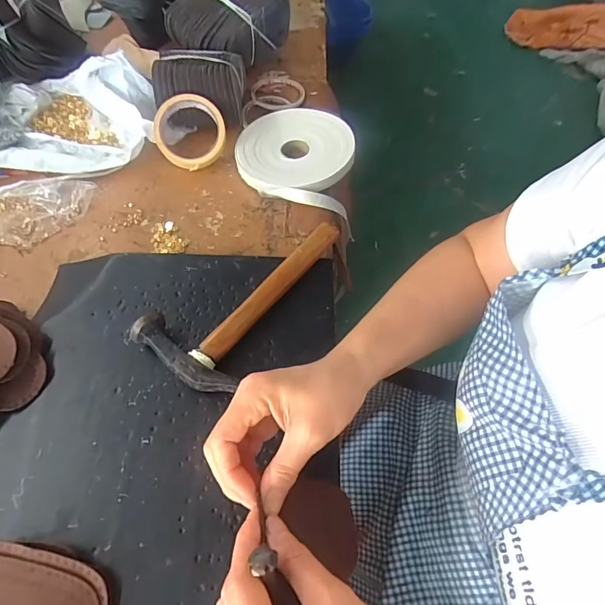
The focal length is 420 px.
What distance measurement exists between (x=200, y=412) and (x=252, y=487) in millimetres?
128

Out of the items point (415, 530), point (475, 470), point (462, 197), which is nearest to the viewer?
point (475, 470)

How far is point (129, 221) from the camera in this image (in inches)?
20.98

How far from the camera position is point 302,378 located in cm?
29.7

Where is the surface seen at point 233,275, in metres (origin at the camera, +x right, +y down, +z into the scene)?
(-0.076, -0.030, 0.464)

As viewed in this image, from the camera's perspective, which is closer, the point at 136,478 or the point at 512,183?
the point at 136,478

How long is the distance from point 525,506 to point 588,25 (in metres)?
2.581

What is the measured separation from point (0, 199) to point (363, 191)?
1116mm

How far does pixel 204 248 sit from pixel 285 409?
0.282 metres

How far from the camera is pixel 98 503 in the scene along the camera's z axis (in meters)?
0.344

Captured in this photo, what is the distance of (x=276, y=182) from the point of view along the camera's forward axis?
1.766ft

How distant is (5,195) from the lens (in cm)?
54.0

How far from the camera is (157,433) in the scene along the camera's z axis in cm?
37.6

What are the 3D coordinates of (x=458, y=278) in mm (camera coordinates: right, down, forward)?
(145, -22, 392)

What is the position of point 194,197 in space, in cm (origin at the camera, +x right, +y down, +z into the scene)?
(-14.3, -13.9, 55.6)

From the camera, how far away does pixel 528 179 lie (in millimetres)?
1679

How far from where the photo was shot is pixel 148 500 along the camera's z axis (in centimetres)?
34.6

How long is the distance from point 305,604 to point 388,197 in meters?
1.413

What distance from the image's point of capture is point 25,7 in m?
0.652

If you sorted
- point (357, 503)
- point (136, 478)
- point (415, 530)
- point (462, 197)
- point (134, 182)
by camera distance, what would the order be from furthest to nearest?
point (462, 197) → point (134, 182) → point (357, 503) → point (415, 530) → point (136, 478)

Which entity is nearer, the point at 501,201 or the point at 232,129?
the point at 232,129

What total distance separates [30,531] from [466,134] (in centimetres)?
187.8
